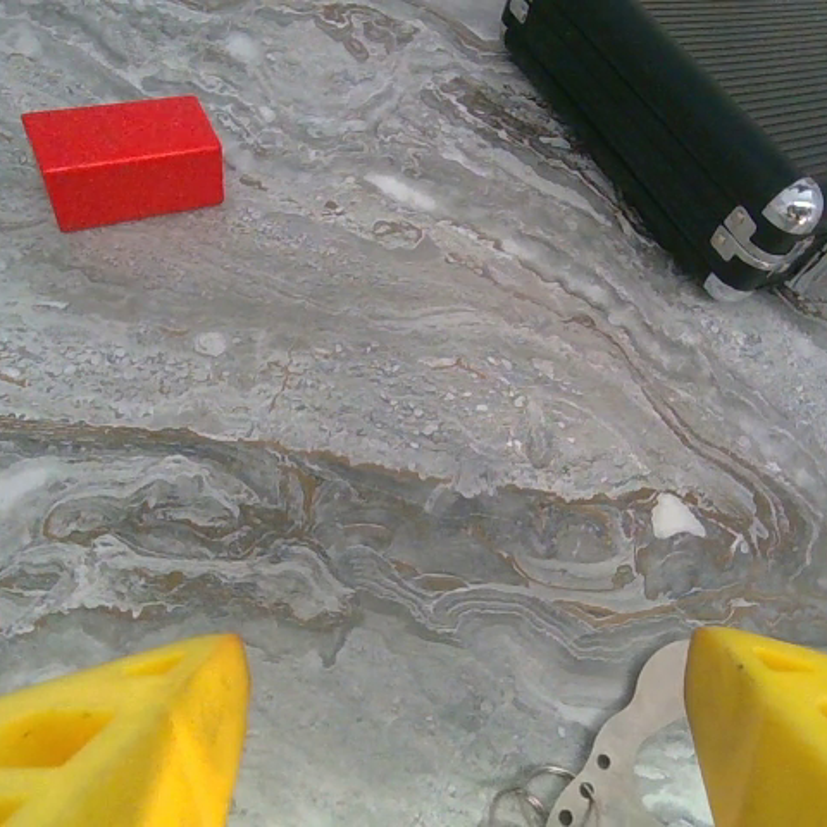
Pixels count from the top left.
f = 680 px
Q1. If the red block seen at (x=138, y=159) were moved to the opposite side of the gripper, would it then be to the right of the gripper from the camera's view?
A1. yes

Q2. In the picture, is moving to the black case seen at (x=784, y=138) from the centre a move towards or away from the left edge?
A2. away from

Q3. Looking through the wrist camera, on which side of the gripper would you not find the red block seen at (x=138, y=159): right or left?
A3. right

